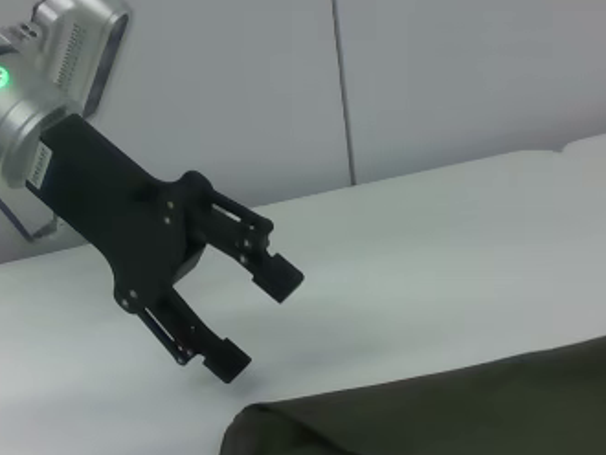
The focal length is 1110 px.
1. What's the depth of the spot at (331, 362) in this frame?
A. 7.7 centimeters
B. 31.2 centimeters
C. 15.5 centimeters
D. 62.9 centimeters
D
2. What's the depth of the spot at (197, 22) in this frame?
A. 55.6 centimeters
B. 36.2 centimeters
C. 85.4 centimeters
C
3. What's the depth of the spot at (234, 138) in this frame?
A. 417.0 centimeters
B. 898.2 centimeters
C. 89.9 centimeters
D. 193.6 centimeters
C
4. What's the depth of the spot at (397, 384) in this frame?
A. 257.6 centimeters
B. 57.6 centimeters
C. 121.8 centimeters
B
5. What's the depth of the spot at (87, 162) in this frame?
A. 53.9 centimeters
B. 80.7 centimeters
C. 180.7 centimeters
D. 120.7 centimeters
A
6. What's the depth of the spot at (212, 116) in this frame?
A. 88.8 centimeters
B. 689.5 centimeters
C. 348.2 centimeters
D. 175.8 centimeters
A
